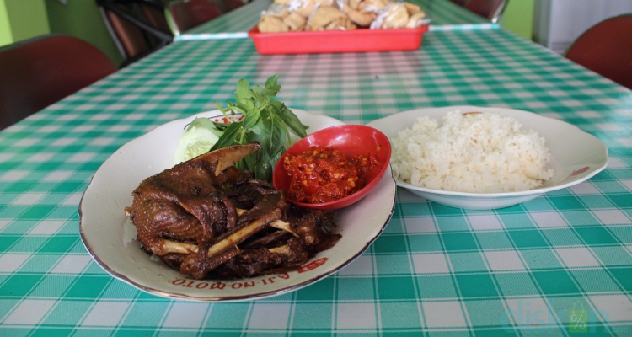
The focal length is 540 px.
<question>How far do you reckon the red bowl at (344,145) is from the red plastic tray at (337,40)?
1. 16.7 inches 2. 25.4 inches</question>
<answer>1</answer>
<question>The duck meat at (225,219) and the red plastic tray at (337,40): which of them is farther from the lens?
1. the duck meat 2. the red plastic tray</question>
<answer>2</answer>
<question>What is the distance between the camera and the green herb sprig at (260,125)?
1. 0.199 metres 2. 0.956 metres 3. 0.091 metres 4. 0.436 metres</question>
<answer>4</answer>
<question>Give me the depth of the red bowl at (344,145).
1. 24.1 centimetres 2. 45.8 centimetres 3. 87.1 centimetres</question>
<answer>2</answer>
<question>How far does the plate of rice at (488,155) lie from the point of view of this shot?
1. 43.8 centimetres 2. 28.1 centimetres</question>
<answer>1</answer>
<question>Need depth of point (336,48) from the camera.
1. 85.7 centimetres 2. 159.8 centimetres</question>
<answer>1</answer>
